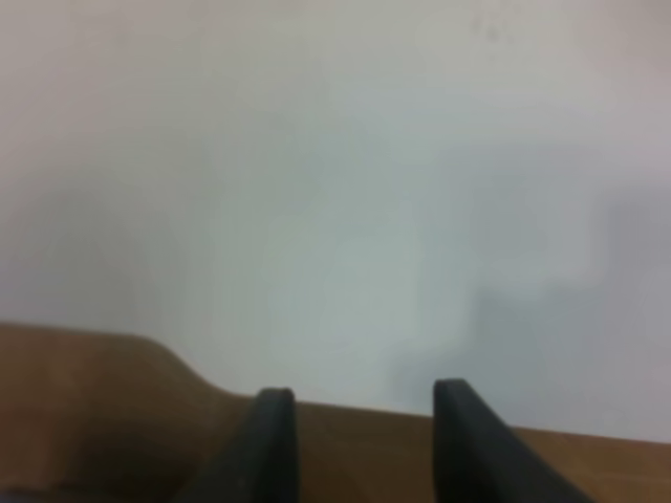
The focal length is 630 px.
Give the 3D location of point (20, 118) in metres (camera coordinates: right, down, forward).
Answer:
(-0.189, -0.082, 0.385)

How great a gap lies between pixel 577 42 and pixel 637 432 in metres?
0.22

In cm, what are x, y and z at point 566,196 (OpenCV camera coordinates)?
(12.7, -3.2, 34.7)

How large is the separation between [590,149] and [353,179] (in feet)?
0.43

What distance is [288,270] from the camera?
0.35 metres

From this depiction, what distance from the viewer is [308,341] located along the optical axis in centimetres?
34.2

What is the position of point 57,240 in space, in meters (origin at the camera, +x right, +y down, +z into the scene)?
(-0.159, -0.009, 0.367)

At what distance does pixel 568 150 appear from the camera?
35.2 centimetres

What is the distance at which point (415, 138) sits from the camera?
364 mm

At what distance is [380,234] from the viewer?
0.35 metres

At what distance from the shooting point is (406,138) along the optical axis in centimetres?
36.4

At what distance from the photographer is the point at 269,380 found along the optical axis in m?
0.34

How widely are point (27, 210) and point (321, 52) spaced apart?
0.20 m

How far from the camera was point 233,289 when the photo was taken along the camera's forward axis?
352 mm

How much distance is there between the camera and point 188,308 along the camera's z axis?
0.35 m

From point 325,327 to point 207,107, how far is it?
0.15m

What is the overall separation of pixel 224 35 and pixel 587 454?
31.0cm

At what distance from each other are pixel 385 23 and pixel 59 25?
20.3cm
